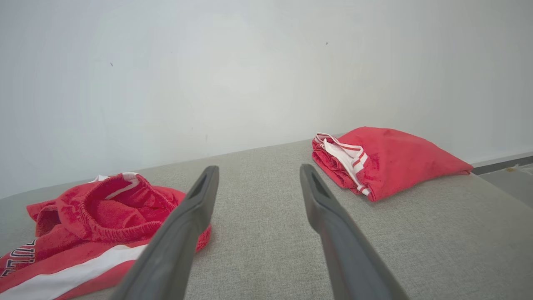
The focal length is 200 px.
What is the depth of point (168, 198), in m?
0.294
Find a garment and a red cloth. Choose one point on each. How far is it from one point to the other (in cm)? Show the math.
Garment: at (98, 223), depth ~ 24.6 cm
Red cloth: at (376, 161), depth ~ 29.0 cm
Difference across the image ~ 37.2 cm
Depth difference = 29.0 - 24.6 = 4.4 cm
Total distance = sqrt(difference across the image**2 + depth difference**2) = sqrt(37.2**2 + 4.4**2) = 37.5 cm
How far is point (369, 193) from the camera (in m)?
0.259
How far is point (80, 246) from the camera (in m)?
0.239
